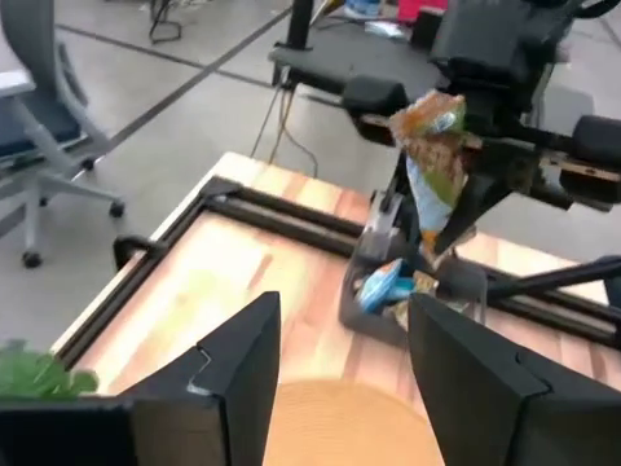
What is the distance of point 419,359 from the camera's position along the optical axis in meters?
0.094

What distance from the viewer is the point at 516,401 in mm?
59

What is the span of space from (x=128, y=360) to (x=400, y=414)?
1.149ft

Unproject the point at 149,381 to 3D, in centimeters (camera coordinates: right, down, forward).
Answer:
(-2.4, 2.2, 6.2)

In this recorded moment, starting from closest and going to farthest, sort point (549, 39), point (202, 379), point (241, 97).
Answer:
point (202, 379) → point (549, 39) → point (241, 97)

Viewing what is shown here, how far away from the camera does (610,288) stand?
75.8 cm

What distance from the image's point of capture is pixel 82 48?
9.509ft

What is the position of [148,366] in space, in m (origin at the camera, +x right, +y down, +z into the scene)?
(-0.205, 0.169, 0.523)

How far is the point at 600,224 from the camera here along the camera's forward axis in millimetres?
2243

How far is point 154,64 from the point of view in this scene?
2.881 metres

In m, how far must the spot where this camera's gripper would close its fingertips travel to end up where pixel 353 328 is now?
0.512

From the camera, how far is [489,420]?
0.067m

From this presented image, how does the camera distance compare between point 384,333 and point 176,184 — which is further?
point 176,184

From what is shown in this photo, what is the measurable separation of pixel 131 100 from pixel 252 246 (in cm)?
223.1

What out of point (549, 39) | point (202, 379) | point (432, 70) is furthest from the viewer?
point (432, 70)

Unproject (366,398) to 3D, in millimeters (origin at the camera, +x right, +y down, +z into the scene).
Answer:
(72, 211, 535)

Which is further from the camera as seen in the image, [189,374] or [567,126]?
[567,126]

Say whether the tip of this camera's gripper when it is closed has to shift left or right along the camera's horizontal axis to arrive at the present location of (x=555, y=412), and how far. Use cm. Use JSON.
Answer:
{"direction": "right", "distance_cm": 2.2}

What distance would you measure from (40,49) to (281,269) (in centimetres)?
123.9

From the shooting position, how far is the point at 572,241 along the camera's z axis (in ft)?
6.886

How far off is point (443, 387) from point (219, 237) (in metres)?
0.642

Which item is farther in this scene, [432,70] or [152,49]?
[152,49]

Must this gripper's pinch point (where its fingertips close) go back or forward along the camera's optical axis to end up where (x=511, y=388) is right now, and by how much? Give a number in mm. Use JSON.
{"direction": "back", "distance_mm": 49}

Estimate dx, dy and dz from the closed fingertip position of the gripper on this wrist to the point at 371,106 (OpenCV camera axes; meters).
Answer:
(0.032, -0.105, 0.175)

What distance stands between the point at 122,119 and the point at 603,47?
468.2 centimetres

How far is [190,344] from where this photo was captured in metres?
0.553

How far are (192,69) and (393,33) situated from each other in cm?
217.1
